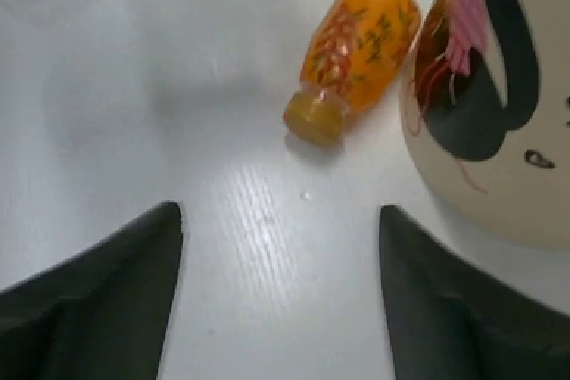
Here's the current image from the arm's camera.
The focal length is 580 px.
<question>Please estimate the fingertips' distance from the bottle at x=361, y=43. Tell me briefly.</question>
<answer>About 249 mm.</answer>
